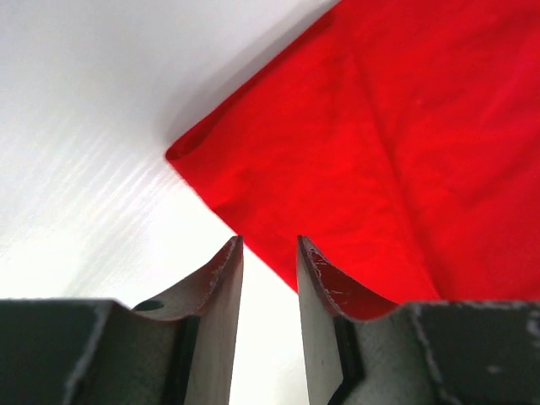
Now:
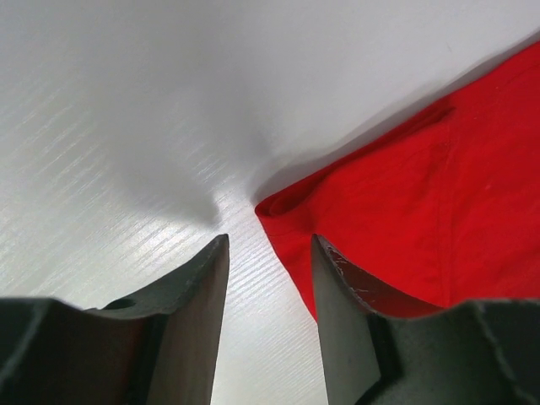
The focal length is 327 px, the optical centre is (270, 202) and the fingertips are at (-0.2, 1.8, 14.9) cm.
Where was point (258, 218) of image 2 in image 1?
[170, 162]
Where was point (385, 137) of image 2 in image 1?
[276, 60]
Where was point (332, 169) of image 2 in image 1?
[233, 101]
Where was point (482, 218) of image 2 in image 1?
[425, 138]
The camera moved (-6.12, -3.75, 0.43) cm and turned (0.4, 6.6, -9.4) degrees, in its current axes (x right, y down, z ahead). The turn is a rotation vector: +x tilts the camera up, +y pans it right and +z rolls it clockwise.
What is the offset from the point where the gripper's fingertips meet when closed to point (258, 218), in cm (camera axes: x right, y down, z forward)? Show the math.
In image 1: (170, 162)
Lens distortion: small
Corrected for the turn = (170, 162) rotated by (-0.4, -6.6, 9.4) degrees = (136, 143)
Parallax in x = 136 - 258 = -122 px
Pixels from centre = 136 - 270 = -134 px
Depth = (focal length · move right - pixels from centre · move ahead) / parallax = (327 · (-6.12) - (-134) · 0.43) / (-122) = (-2001.24 - (-57.62)) / (-122) = -1943.62 / (-122) = 15.9 cm
Right of the camera = (x - centre x) · depth / focal length = (258 - 270) · 15.9 / 327 = -0.6 cm
Down from the camera = (y - centre y) · depth / focal length = (218 - 202) · 15.9 / 327 = 0.8 cm
From the fingertips = (right, down, depth) - fingertips = (-0.6, 0.8, 15.9) - (-0.2, 1.8, 14.9) = (-0.4, -1.0, 1.0) cm
Is that point where the fingertips would close? maybe
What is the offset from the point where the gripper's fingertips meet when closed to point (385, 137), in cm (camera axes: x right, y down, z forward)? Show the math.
In image 1: (276, 60)
Lens distortion: small
Corrected for the turn = (276, 60) rotated by (-0.4, -6.6, 9.4) degrees = (261, 62)
Parallax in x = 261 - 385 = -124 px
Pixels from centre = 261 - 270 = -9 px
Depth = (focal length · move right - pixels from centre · move ahead) / parallax = (327 · (-6.12) - (-9) · 0.43) / (-124) = (-2001.24 - (-3.87)) / (-124) = -1997.37 / (-124) = 16.1 cm
Right of the camera = (x - centre x) · depth / focal length = (385 - 270) · 16.1 / 327 = 5.7 cm
Down from the camera = (y - centre y) · depth / focal length = (137 - 202) · 16.1 / 327 = -3.2 cm
From the fingertips = (right, down, depth) - fingertips = (5.7, -3.2, 16.1) - (-0.2, 1.8, 14.9) = (5.9, -5.0, 1.2) cm
Is that point where the fingertips would close? no
